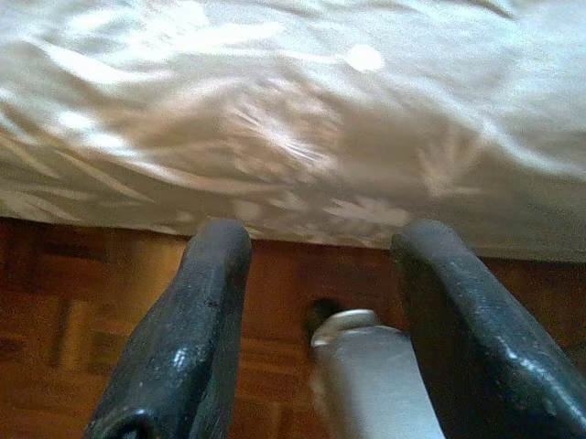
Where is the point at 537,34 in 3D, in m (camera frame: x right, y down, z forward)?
(0.166, -0.126, 0.250)

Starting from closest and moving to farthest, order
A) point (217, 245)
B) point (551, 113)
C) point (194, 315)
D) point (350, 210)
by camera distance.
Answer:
point (194, 315) → point (217, 245) → point (551, 113) → point (350, 210)

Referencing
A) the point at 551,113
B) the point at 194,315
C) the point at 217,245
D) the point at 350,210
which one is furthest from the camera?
the point at 350,210

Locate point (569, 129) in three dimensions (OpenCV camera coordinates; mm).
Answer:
(185, -60, 245)

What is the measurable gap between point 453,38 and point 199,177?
213mm

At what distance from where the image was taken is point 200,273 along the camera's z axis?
7.2 cm

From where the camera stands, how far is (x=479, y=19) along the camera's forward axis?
0.25 metres

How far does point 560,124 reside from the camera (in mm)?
245

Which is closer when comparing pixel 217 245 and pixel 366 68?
pixel 217 245

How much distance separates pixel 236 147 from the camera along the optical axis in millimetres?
278

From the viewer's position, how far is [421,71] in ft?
0.82

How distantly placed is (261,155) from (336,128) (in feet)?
0.20

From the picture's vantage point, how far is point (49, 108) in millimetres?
276

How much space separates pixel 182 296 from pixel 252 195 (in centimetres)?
25.7

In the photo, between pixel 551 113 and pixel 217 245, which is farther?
pixel 551 113

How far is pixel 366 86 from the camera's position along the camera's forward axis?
25.4 cm

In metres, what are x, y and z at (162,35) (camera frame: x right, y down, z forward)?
(-0.097, -0.134, 0.269)

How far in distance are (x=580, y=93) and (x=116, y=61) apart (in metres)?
0.32

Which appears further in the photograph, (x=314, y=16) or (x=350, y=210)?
(x=350, y=210)

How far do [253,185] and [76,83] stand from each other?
15.0 centimetres

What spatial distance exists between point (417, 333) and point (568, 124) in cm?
23.6

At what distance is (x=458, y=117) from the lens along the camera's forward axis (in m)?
0.25

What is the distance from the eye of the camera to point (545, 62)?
24.7cm
